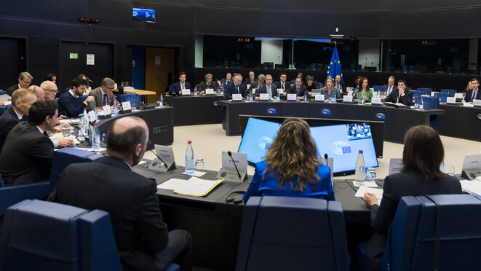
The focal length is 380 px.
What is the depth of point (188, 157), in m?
3.141
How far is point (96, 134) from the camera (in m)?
3.799
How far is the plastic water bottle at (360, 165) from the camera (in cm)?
301.4
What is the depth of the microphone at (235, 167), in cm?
301.0
